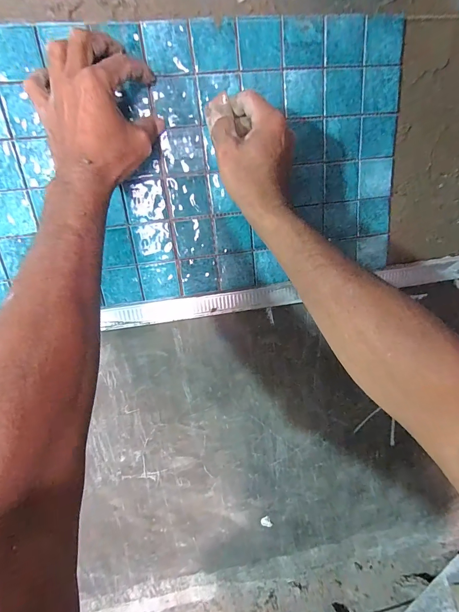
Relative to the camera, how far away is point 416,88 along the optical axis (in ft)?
1.389

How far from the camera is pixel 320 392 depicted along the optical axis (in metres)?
0.550

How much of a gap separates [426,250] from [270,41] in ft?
1.155

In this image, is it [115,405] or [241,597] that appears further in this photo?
[241,597]

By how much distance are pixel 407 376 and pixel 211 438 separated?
37.4 cm

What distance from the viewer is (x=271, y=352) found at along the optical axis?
1.688ft

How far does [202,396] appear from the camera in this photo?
520 mm

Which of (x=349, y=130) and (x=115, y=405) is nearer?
(x=349, y=130)

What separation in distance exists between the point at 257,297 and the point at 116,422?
0.287m

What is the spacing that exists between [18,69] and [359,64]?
38.0 cm

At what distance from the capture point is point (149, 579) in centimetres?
63.4

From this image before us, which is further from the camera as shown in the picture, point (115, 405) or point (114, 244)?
point (115, 405)

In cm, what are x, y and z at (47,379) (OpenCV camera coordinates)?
(-11.4, 4.6, 21.1)

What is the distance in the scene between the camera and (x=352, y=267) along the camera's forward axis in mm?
297

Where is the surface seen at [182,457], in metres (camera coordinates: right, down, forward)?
(-0.078, 0.253, 0.548)

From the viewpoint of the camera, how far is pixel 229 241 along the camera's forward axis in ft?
1.451

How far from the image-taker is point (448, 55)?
0.410 m

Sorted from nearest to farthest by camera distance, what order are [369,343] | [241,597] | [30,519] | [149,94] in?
[30,519] → [369,343] → [149,94] → [241,597]

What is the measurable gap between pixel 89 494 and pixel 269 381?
0.348 m

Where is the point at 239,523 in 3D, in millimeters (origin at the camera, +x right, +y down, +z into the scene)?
(20, 415, 622)

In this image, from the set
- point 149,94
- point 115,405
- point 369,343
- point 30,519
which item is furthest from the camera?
point 115,405

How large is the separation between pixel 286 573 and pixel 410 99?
895 millimetres

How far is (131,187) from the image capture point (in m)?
0.404
